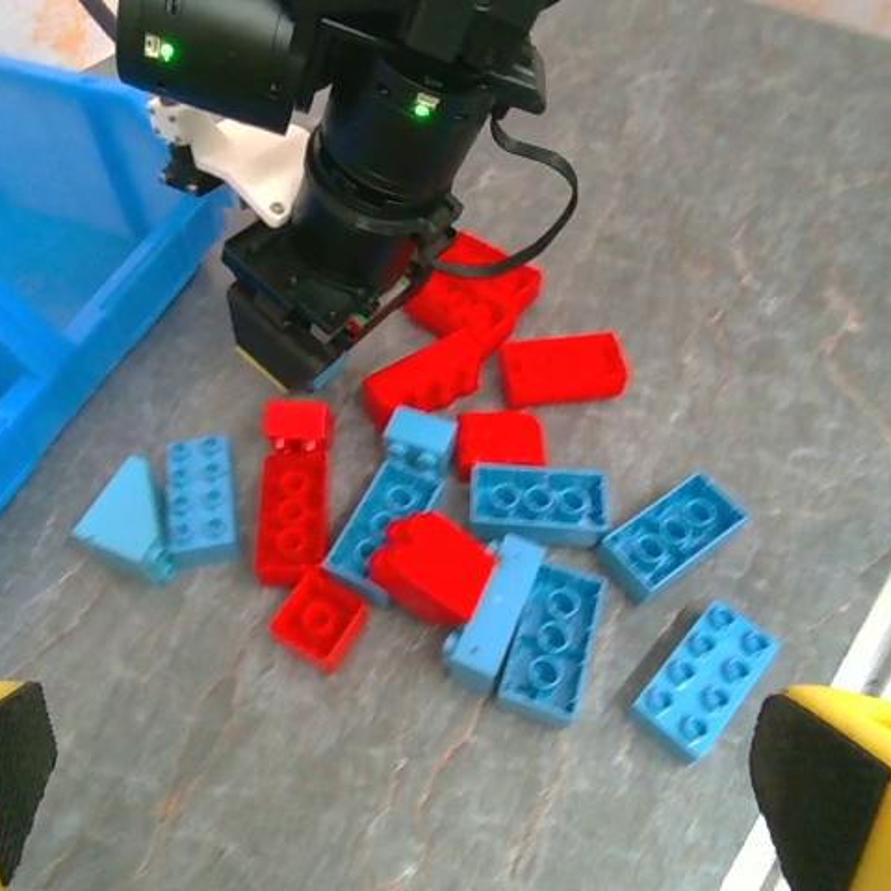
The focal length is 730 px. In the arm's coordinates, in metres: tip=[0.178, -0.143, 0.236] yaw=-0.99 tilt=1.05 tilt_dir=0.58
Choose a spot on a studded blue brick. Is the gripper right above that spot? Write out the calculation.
Studded blue brick: pixel (544, 676)
Where the gripper would land: (412, 868)
Offset right in the picture ≈ 0.057 m
Offset up in the picture ≈ 0.071 m
Picture right, in the arm's axes = (cos(yaw), sin(yaw)) = (cos(-0.99), sin(-0.99)) = (0.549, -0.836)
Picture up, in the arm's axes = (-sin(yaw), cos(yaw)) = (0.836, 0.549)
Move = offset right × picture right + offset up × picture up = 0.057 × (0.549, -0.836) + 0.071 × (0.836, 0.549) = (0.091, -0.009) m
New position = tip + move = (0.178, -0.143) + (0.091, -0.009) = (0.269, -0.152) m
Distance to move = √(0.091² + (-0.009)²) = 0.091 m
Lined up (within 0.02 m)? 0.091 ≥ 0.02, so no
